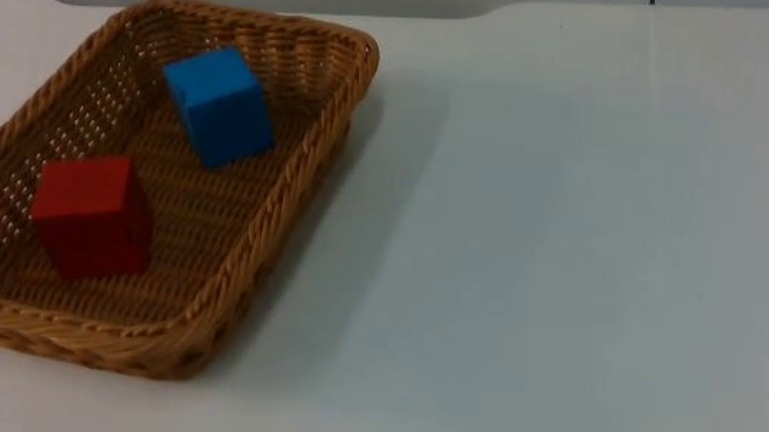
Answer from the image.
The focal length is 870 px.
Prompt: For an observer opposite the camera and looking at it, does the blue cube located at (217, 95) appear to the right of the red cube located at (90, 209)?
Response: no

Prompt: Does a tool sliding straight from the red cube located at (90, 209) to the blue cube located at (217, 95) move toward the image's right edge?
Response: yes

